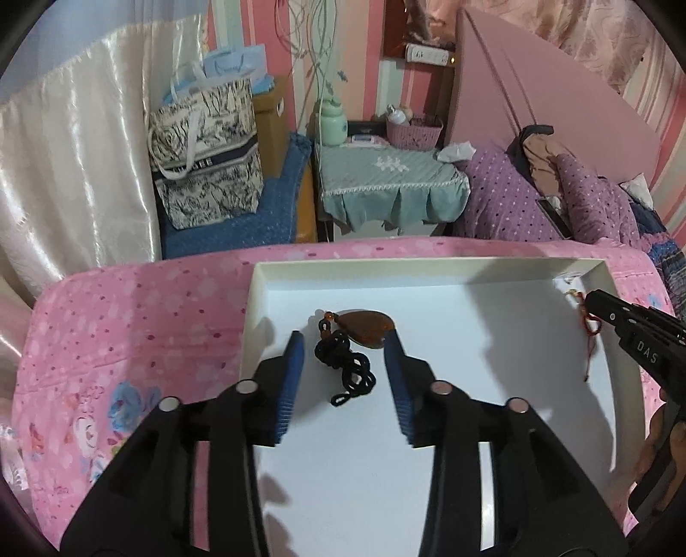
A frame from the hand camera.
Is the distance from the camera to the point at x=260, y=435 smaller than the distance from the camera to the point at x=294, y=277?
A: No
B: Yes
B: Yes

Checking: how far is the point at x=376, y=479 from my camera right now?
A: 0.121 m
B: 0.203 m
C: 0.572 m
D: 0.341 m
A: 0.121 m

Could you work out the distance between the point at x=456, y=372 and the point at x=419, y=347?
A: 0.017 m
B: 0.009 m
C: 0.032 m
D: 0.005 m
C: 0.032 m

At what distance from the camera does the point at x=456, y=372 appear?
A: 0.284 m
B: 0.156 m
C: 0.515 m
B: 0.156 m

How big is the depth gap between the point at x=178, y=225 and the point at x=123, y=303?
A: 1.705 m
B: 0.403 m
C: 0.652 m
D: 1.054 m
B: 0.403 m

